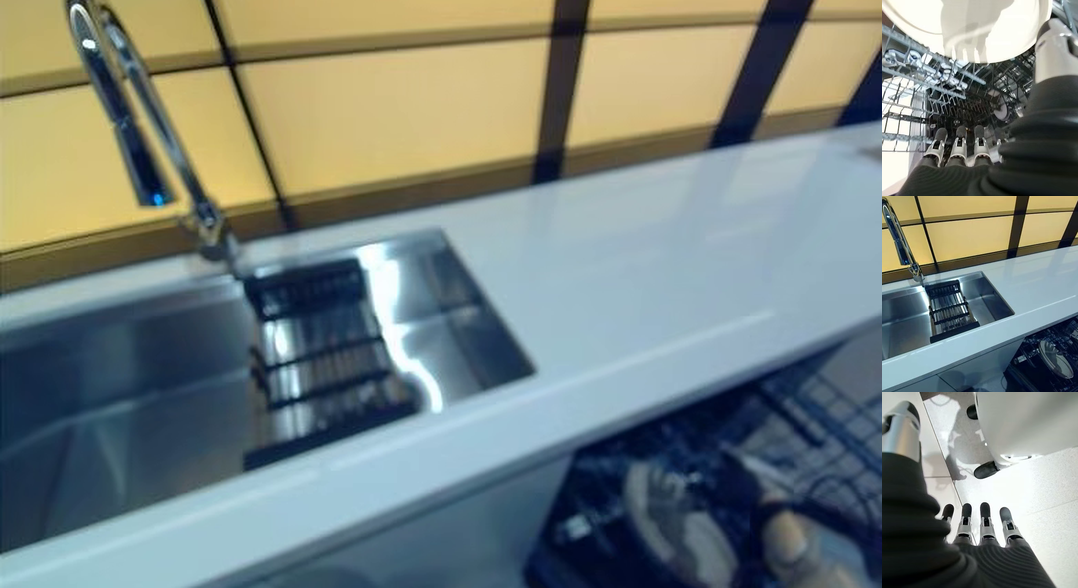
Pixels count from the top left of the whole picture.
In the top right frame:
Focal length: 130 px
**Question:** So how far away from us is pixel (1017, 14) in this picture (millimetres)? Format: JSON
**Answer:** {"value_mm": 165}

**Question:** Please determine how far apart pixel (1077, 24) and pixel (1027, 19) are. Answer in millimetres. Format: JSON
**Answer:** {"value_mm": 115}

**Question:** closer to camera: pixel (1031, 9) or pixel (1055, 12)? Format: JSON
**Answer:** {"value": "pixel (1031, 9)"}

**Question:** depth from camera for pixel (1077, 24)
Answer in millimetres. Format: JSON
**Answer:** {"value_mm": 220}

